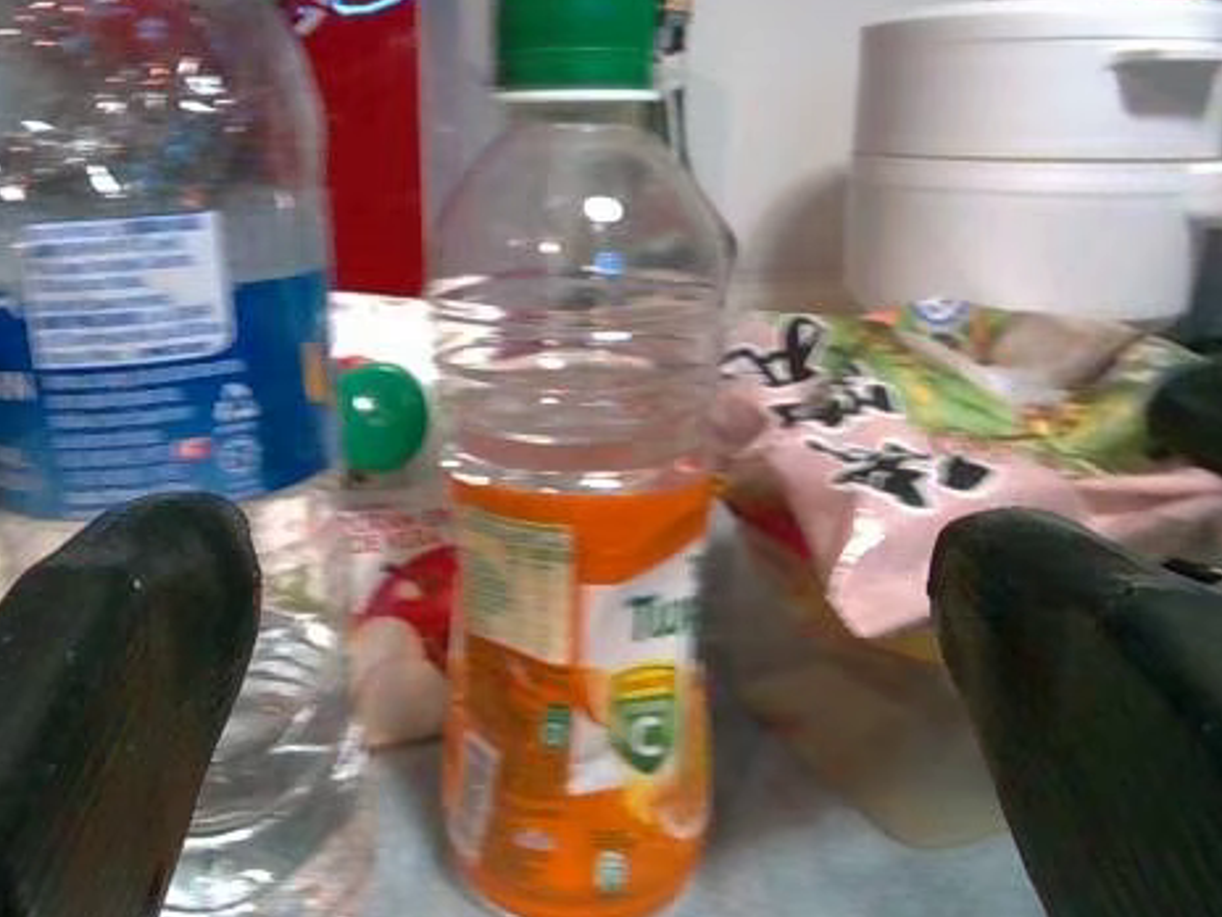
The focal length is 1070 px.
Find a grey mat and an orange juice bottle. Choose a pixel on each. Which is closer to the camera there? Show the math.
Grey mat: at (717, 915), depth ~ 22.3 cm
Orange juice bottle: at (578, 478), depth ~ 18.9 cm
Comparison: 18.9 < 22.3
Answer: orange juice bottle
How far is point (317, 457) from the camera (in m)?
0.18
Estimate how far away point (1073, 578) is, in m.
0.08
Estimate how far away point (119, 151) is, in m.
0.15
